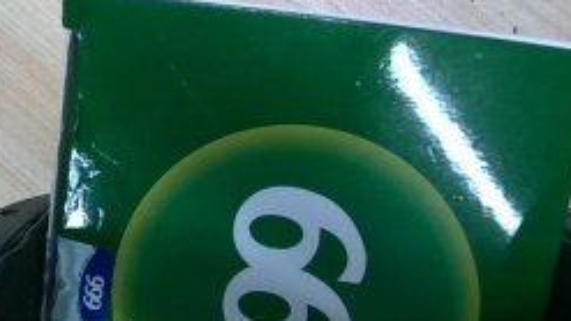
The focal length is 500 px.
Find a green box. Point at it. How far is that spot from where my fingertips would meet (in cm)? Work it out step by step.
Where the fingertips would meet: at (274, 213), depth ≈ 11.2 cm
Green box: at (320, 160), depth ≈ 7.1 cm
Forward = object depth - fingertip depth = 7.1 - 11.2 = -4.1 cm
Right of the fingertips ≈ 0.3 cm
Down from the fingertips ≈ -1.0 cm
Straight-line distance = √(forward² + right² + down²) = √((-4.1)² + 0.3² + (-1.0)²) = 4.2 cm
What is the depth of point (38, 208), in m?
0.08
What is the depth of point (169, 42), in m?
0.07
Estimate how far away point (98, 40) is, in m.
0.07
